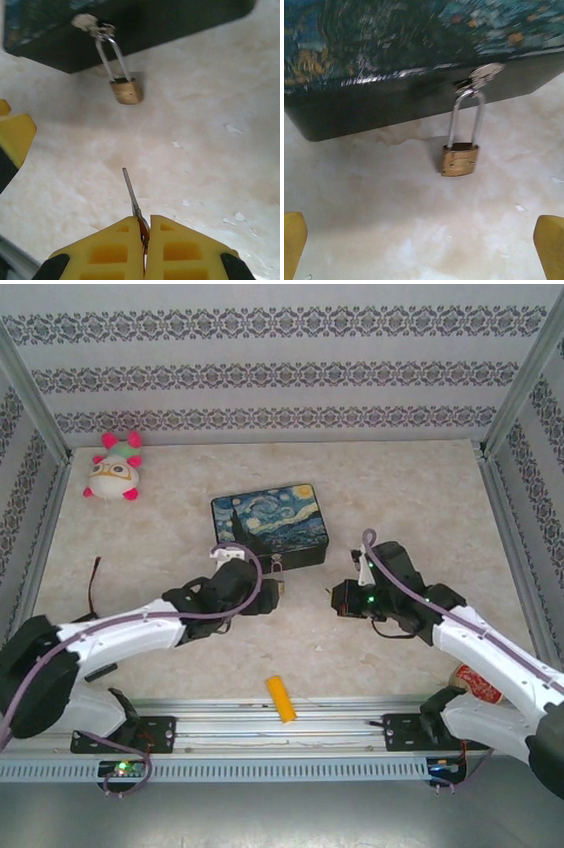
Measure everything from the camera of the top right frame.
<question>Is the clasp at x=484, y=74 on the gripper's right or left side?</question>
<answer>Right, judging by the image.</answer>
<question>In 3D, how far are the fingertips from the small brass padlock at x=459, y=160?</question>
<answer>About 9.7 centimetres.</answer>
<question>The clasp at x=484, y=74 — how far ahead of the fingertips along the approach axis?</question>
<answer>Still 7.9 centimetres.</answer>
